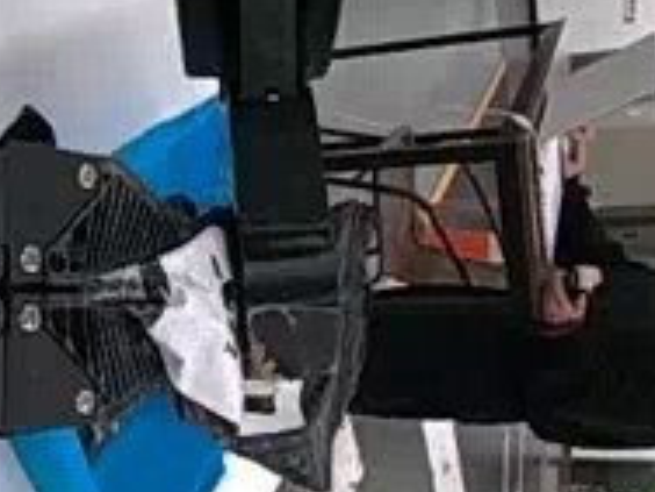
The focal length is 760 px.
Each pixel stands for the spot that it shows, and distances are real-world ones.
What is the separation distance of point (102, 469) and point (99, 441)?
0.073 m

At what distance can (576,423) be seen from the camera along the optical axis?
1.467m

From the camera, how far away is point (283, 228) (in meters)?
0.291

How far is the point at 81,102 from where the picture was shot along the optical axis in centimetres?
55.1

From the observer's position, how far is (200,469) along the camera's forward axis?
1.794 feet

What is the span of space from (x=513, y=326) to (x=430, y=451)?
10.007ft

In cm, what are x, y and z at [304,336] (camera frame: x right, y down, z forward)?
(-0.8, 3.5, 28.8)

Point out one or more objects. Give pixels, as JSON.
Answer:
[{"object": "packet", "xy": [203, 333]}]

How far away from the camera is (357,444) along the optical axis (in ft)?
10.658

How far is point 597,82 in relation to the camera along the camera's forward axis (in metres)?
1.681

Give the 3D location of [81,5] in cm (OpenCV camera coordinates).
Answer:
(-16.8, -16.6, 55.5)

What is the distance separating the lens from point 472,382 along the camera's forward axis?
1528 mm

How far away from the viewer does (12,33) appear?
49.7 centimetres
